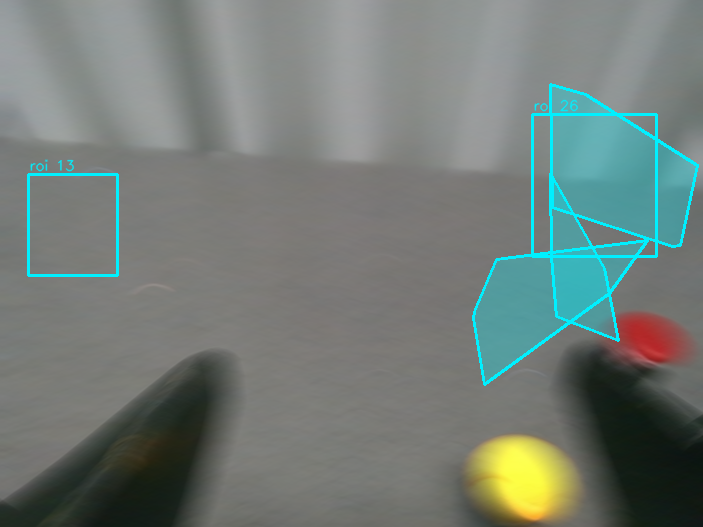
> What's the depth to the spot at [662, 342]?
26.0 cm.
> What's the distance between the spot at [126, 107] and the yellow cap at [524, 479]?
62.5 cm.
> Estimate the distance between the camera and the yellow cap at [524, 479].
19.9 cm.
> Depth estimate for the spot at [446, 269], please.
43.0 cm.
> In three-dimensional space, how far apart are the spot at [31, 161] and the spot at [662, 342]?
74.3 cm.
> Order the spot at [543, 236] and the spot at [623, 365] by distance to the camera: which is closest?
The spot at [623, 365].
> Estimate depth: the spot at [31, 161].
60.2 cm.
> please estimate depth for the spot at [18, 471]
27.4 cm.
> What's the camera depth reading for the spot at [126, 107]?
58.3 cm.
